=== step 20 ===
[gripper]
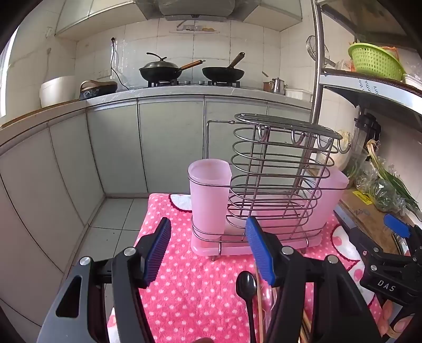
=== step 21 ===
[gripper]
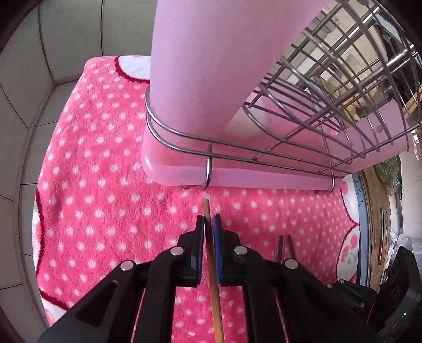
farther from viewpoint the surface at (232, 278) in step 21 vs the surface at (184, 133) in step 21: The surface at (184, 133) in step 21
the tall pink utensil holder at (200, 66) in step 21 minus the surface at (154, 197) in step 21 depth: -8 cm
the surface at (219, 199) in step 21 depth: 15 cm
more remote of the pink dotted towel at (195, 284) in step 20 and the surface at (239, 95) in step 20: The surface at (239, 95) in step 20
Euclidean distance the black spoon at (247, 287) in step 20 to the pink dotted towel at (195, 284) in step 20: 8 cm
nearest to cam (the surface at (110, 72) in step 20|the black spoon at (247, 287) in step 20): The black spoon at (247, 287) in step 20
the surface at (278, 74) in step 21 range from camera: 10 cm
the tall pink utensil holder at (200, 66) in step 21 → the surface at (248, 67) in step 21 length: 2 cm
